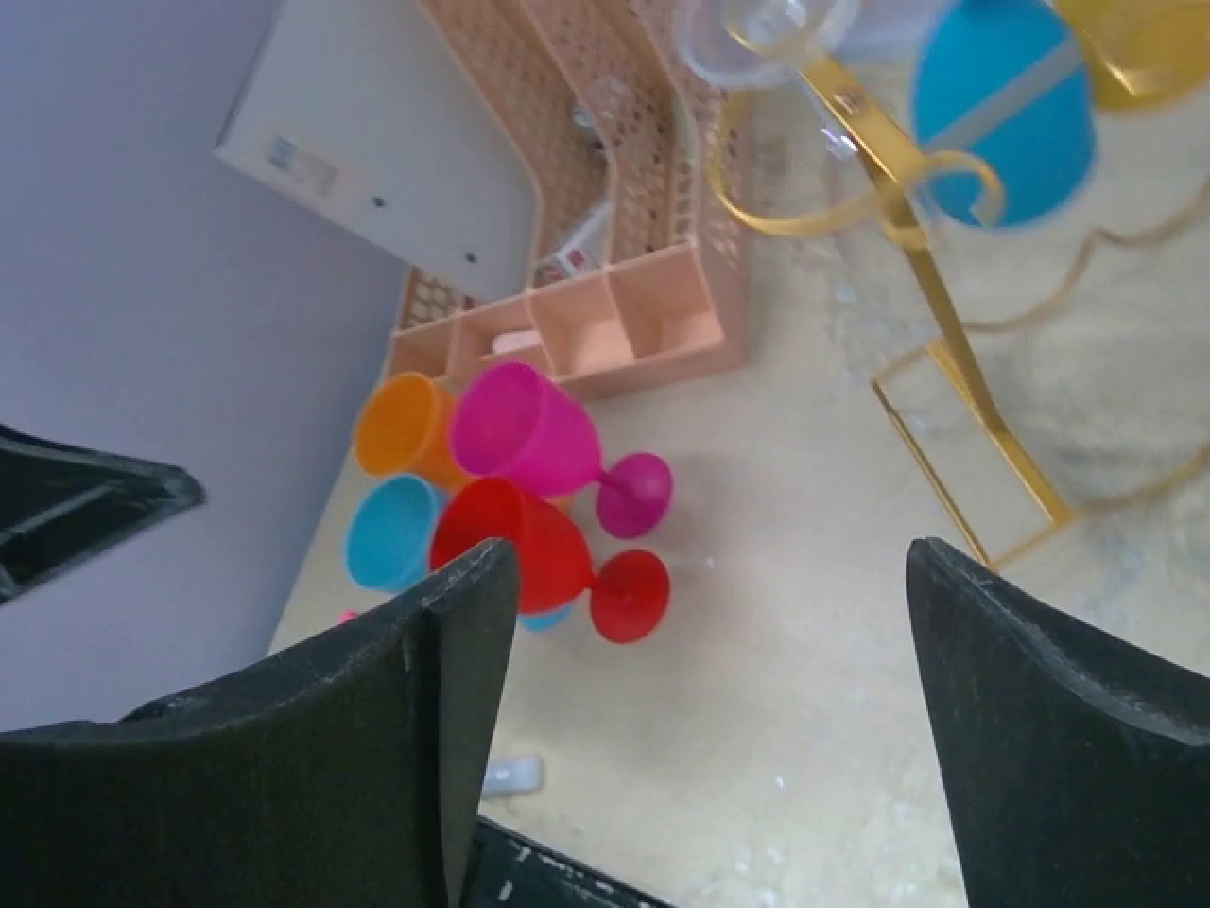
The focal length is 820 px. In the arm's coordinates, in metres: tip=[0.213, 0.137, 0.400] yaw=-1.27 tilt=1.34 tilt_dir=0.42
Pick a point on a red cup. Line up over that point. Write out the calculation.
Red cup: at (490, 511)
Going straight down, the gripper lands at: (1046, 741)
Error right in the image: about -0.307 m
Error up in the image: about 0.148 m
Image right, in the arm's axes = (cos(yaw), sin(yaw)) = (cos(-1.27), sin(-1.27)) = (0.296, -0.955)
Image up, in the arm's axes = (-sin(yaw), cos(yaw)) = (0.955, 0.296)
Move = error right * image right + error up * image up = -0.307 * (0.296, -0.955) + 0.148 * (0.955, 0.296) = (0.050, 0.337) m
New position = tip + move = (0.213, 0.137) + (0.050, 0.337) = (0.263, 0.474) m
Length of the move = sqrt(0.050^2 + 0.337^2) = 0.341 m
Lined up before moving (within 0.02 m)? 0.341 >= 0.02, so no
